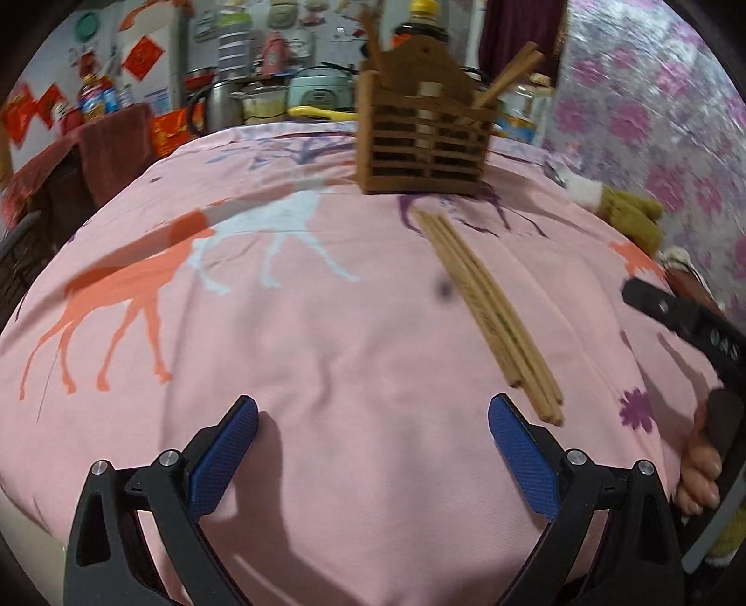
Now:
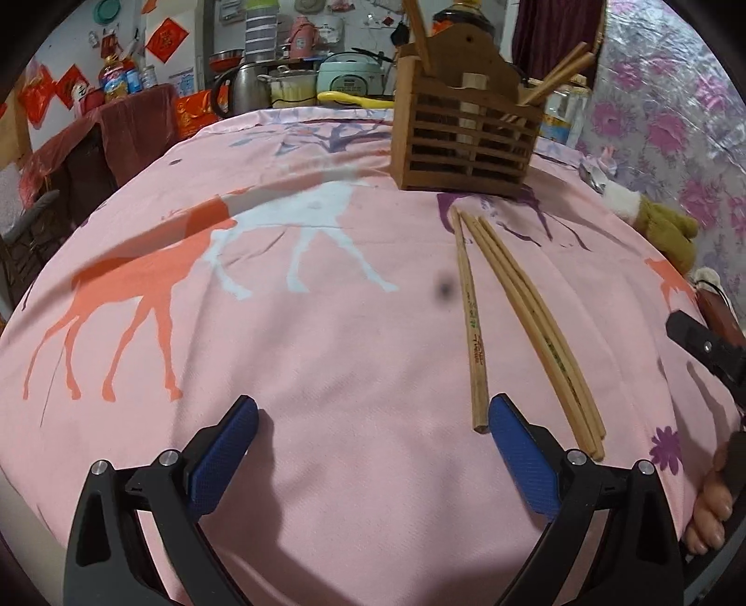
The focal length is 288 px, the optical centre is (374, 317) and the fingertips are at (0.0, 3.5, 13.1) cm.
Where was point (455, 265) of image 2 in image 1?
[414, 258]
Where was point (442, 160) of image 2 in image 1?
[401, 165]
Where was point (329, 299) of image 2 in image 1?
[300, 292]
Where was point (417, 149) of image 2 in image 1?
[378, 156]
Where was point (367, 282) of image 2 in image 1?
[333, 276]
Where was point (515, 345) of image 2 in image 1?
[470, 323]
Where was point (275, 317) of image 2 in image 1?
[252, 309]
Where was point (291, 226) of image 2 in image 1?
[265, 232]
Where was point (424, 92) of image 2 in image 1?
[382, 103]
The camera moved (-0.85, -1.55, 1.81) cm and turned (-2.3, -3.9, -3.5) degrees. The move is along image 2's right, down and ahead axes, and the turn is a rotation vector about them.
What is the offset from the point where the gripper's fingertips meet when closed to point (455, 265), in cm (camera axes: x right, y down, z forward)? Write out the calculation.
In image 1: (414, 258)
Lens distortion: small
Corrected for the turn = (414, 258) rotated by (2.3, 3.9, 3.5) degrees = (439, 248)
Parallax in y = 248 - 265 = -17 px
Pixels from centre = 248 - 317 = -69 px
Depth = (focal length * move down - pixels from centre * move ahead) / parallax = (288 * (-1.55) - (-69) * 1.81) / (-17) = (-446.4 - (-124.89)) / (-17) = -321.51 / (-17) = 18.9 cm
Right of the camera: about 5.5 cm
Down from the camera: about -3.5 cm
Offset = (right, down, depth) - fingertips = (5.5, -3.5, 18.9) - (0.0, 3.5, 13.1) = (5.5, -7.0, 5.8) cm
Would closing now pinch that exact spot? no
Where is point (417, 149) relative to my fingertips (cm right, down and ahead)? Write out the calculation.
In image 1: (378, 156)
Lens distortion: too large to triangulate
Depth by eye: about 23.3 cm
Right of the camera: about 4.0 cm
Down from the camera: about -15.6 cm
Offset = (right, down, depth) - fingertips = (4.0, -15.6, 23.3) - (0.0, 3.5, 13.1) = (4.0, -19.1, 10.2) cm
Would closing now pinch that exact spot? no
